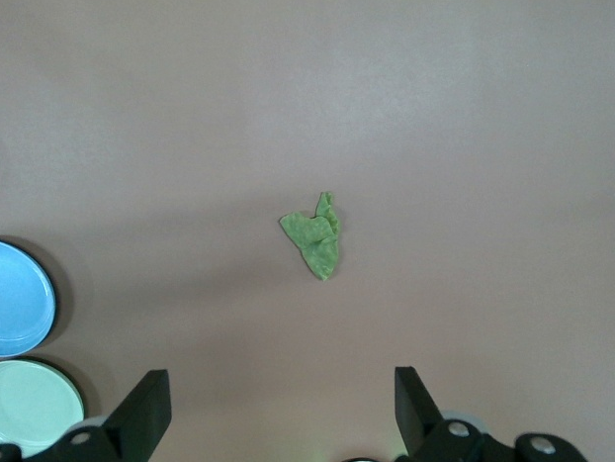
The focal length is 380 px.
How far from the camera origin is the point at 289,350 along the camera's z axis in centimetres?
64.4

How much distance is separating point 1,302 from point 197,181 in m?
0.384

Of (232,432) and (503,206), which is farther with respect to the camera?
(232,432)

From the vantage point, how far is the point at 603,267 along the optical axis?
61.1cm

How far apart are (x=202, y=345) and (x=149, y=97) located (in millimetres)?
401

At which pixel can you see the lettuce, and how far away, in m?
(315, 235), 0.582 m

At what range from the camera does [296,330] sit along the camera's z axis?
0.637m

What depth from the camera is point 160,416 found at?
0.458 feet

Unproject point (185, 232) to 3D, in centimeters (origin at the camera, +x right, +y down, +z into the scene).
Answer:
(-19.2, 0.3, 60.2)

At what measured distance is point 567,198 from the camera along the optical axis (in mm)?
587

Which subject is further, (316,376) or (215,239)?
(316,376)

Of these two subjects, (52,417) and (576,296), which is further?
(52,417)

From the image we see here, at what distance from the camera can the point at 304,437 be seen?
26.87 inches

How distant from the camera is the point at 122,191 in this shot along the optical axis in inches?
23.14

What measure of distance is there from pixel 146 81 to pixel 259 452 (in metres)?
0.652

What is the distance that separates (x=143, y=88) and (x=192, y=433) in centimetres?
58.7

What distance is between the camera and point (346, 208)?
0.592 m

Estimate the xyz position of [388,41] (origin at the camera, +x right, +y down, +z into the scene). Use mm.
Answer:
(114, -269, 540)
